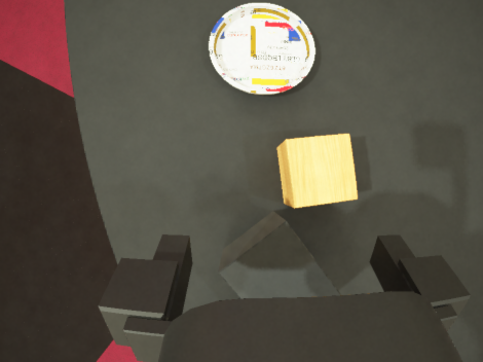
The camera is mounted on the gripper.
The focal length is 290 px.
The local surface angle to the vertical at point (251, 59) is 90 degrees.
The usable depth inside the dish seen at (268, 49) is 0.9 centimetres.
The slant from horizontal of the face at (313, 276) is 0 degrees.
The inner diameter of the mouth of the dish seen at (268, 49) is 7.7 centimetres.
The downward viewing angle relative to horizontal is 89 degrees.
